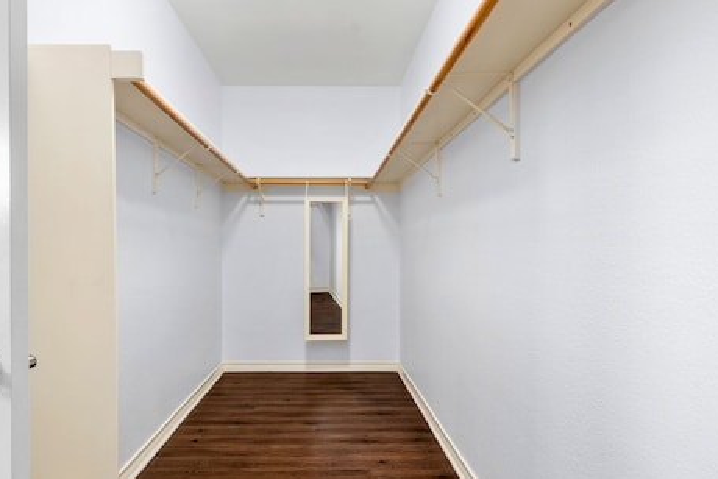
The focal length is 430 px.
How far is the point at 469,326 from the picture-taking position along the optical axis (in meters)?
2.23

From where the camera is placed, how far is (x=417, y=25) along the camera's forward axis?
323 cm

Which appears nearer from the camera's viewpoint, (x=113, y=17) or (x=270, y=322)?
(x=113, y=17)

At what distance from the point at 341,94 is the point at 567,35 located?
3.25m

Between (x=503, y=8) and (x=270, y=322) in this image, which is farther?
(x=270, y=322)

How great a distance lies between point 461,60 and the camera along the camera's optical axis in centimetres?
153

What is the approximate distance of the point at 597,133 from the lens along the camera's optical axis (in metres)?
1.24

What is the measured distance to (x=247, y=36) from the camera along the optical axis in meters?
3.30

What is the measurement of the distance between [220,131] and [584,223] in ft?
12.1

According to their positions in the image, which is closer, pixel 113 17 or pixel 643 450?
pixel 643 450

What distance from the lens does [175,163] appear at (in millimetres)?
2673

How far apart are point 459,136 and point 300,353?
2779 millimetres

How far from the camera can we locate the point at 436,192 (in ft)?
9.59

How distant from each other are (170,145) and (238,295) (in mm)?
2005

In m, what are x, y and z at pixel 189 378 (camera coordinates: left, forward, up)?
(1.31, 3.16, -1.07)

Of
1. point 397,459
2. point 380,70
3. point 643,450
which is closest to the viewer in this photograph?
point 643,450

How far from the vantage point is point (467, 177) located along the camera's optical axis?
2276mm

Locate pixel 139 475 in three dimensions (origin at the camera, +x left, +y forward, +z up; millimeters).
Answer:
(1193, 2194, -1280)

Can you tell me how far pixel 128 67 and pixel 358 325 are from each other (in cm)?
335

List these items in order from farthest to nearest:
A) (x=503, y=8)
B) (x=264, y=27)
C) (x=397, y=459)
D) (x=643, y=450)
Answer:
(x=264, y=27), (x=397, y=459), (x=503, y=8), (x=643, y=450)

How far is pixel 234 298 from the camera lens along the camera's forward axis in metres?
4.24

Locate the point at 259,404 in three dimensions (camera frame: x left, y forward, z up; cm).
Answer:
(79, 330, -131)

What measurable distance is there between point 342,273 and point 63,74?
10.3 ft
